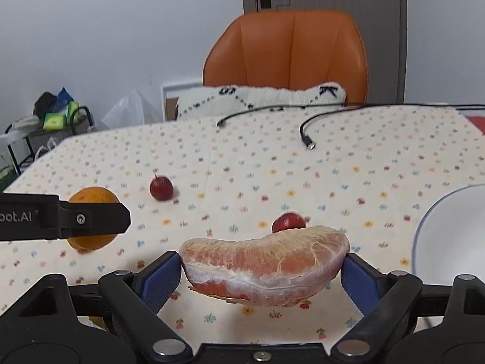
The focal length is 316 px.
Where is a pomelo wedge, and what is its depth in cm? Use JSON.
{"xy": [264, 265], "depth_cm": 11.6}
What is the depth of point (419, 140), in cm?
38.1
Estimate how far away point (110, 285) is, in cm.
8.1
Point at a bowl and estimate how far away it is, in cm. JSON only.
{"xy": [464, 223], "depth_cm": 20.4}
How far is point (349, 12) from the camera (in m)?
1.459
